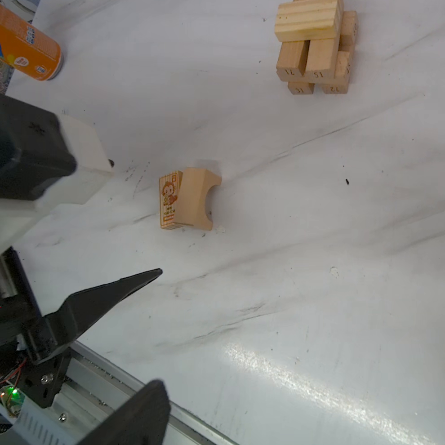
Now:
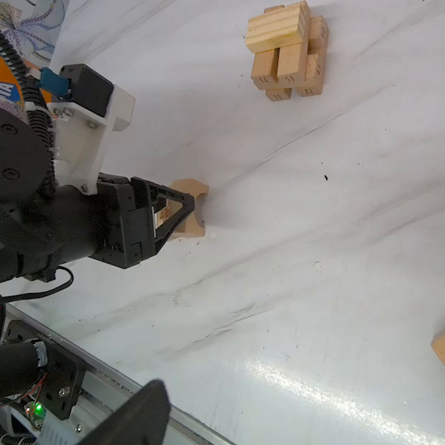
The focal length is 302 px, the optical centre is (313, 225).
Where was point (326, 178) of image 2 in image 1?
[347, 182]
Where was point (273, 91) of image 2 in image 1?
[296, 83]
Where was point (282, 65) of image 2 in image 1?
[312, 60]
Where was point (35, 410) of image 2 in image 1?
[10, 395]
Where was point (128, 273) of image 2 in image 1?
[123, 259]
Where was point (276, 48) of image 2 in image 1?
[306, 40]
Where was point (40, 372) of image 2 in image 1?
[19, 357]
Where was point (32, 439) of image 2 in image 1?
[7, 426]
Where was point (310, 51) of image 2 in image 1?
[341, 47]
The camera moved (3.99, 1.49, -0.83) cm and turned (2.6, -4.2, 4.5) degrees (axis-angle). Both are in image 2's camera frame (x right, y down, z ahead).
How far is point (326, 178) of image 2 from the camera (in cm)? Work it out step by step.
Match in image 1: (347, 182)
Lens distortion: small
Without the rotation = (347, 182) rotated by (-2.6, 4.2, -4.5) degrees = (366, 192)
Parallax in x = 366 - 326 = 40 px
Pixels from centre = 366 - 313 = 53 px
Depth = (focal length * move right - pixels from centre * move ahead) / parallax = (302 * 3.99 - 53 * (-0.83)) / 40 = (1204.98 - (-43.99)) / 40 = 1248.97 / 40 = 31.2 cm
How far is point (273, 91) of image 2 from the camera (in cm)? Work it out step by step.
Match in image 1: (296, 83)
Lens distortion: small, but non-square pixels can throw off triangulation
Depth by eye: about 33.4 cm
